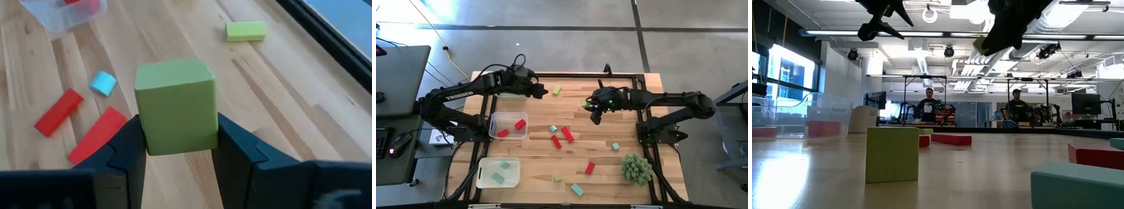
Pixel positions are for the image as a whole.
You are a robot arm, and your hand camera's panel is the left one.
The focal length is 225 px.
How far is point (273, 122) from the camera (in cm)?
31.0
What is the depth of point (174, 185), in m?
0.284
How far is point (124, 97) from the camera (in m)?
0.347
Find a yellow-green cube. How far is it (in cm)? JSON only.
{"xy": [177, 113], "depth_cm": 8.5}
